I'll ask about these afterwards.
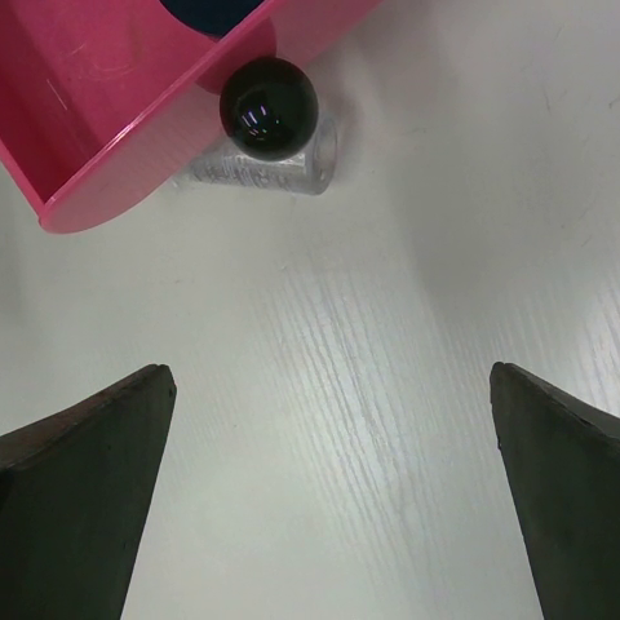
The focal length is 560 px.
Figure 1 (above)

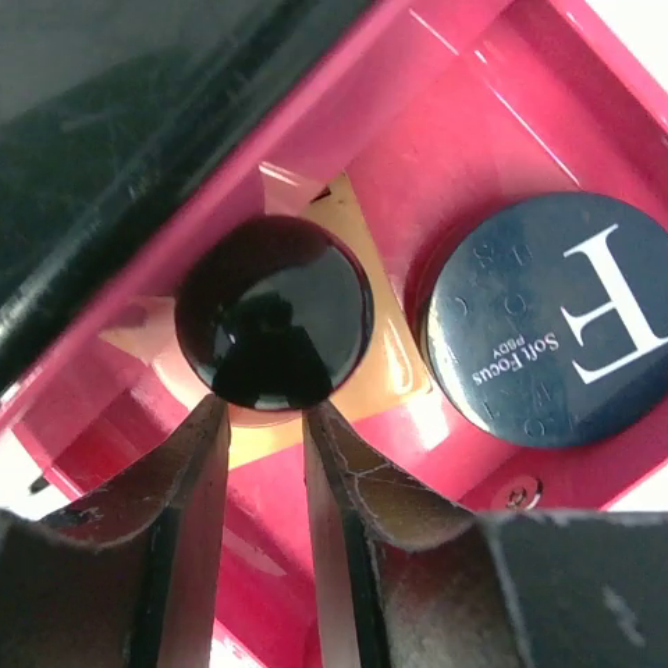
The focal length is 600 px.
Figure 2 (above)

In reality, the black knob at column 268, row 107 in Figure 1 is 2.9 centimeters wide.
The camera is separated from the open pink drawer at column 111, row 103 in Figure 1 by 20.5 centimeters.
